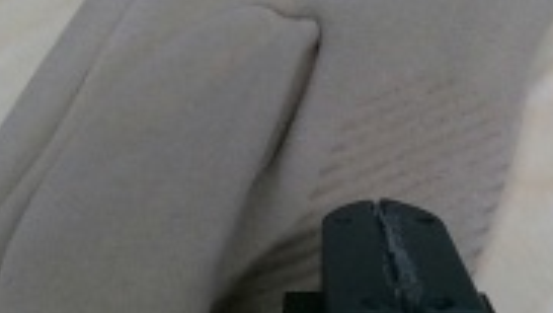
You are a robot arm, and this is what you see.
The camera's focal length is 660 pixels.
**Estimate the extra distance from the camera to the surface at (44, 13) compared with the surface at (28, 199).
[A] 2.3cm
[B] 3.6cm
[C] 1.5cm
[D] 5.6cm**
B

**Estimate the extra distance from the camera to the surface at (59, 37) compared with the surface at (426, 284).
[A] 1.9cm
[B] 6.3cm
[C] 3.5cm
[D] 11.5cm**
B

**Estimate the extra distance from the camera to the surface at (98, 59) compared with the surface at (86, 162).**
2.2cm

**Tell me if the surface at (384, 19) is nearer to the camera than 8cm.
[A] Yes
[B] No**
B

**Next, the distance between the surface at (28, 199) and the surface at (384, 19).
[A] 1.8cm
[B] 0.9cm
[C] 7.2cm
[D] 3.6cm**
C

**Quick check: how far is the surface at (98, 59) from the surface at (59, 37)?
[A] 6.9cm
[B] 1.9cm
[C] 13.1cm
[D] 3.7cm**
B

